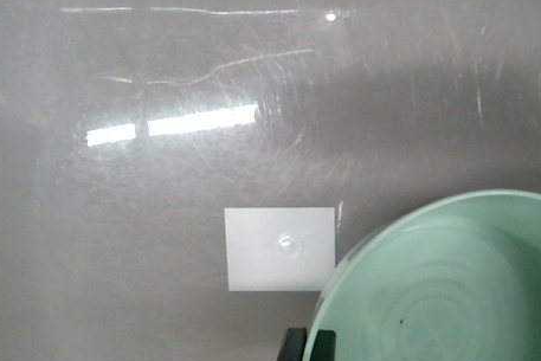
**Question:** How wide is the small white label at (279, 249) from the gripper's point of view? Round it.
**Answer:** Approximately 2 inches.

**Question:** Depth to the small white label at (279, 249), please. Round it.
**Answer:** Approximately 7 inches.

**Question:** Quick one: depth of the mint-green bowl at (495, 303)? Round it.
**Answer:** Approximately 7 inches.

